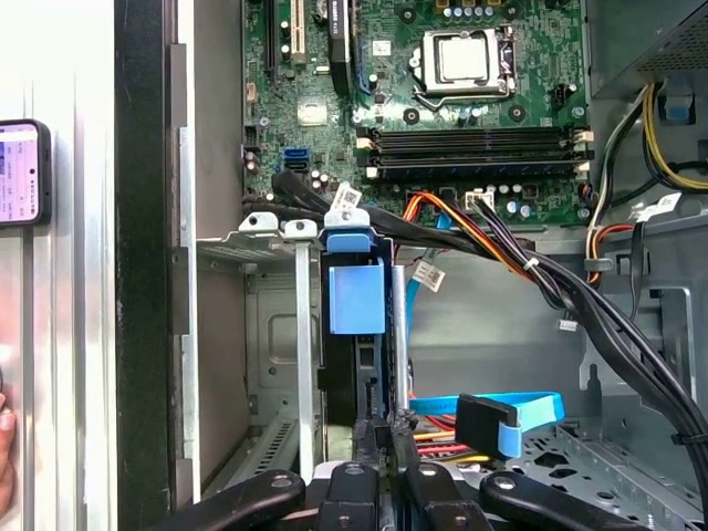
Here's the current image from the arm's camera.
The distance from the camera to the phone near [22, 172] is 12.6 inches.
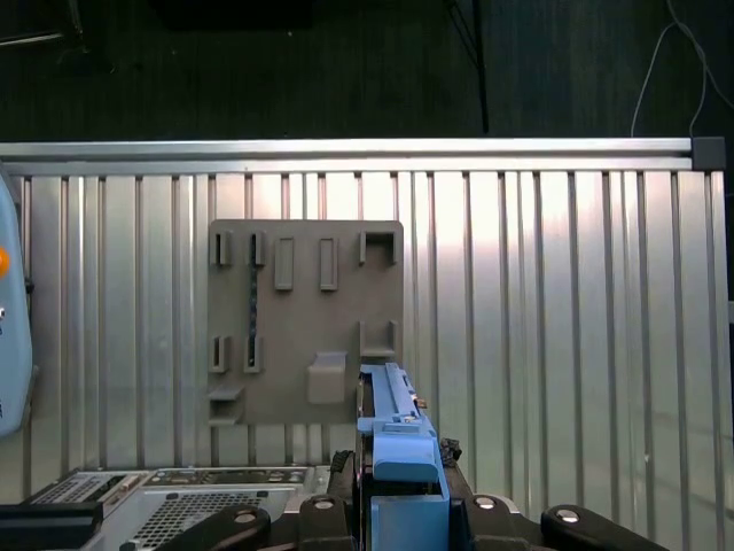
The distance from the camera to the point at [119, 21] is 51.6 inches.
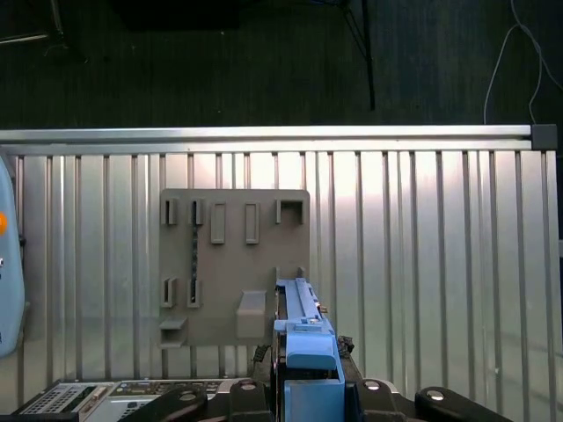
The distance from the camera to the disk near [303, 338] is 5.1 inches.
